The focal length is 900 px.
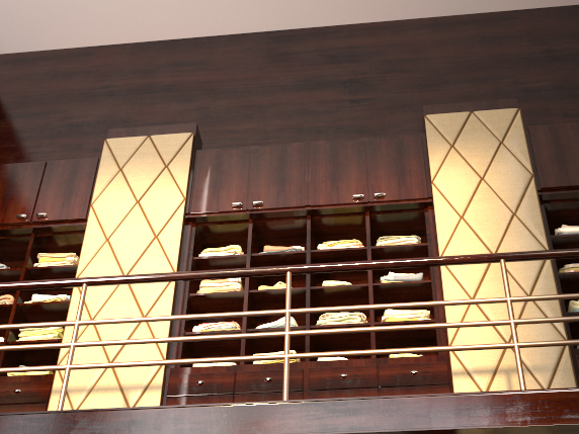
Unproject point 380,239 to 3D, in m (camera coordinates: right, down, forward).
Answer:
(0.54, 0.13, 5.35)

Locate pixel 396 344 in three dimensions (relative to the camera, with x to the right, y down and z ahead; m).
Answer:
(0.61, 0.72, 5.05)

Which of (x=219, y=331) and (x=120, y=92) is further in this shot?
(x=120, y=92)

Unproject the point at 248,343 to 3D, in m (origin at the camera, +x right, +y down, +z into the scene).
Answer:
(-0.23, 0.71, 5.02)

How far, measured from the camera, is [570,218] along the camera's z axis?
542 centimetres

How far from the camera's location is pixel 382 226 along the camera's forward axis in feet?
18.1

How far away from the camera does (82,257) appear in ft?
17.4

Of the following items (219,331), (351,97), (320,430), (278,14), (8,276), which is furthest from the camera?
(278,14)

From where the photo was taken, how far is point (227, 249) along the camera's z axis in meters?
5.44

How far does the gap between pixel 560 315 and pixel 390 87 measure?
249cm

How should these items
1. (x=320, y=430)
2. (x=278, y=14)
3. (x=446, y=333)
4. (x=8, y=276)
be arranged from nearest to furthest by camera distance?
(x=320, y=430) < (x=446, y=333) < (x=8, y=276) < (x=278, y=14)

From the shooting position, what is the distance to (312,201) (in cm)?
546

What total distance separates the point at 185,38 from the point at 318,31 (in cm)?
106

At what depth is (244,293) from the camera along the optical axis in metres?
5.13

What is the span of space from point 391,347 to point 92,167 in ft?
7.52

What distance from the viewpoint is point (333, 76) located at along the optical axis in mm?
6698

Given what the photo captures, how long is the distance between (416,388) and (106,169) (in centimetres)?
250

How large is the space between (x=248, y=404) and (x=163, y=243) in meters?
1.85

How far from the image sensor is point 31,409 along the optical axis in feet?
15.5

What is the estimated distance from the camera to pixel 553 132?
5.59 meters

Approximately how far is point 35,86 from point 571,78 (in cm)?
400
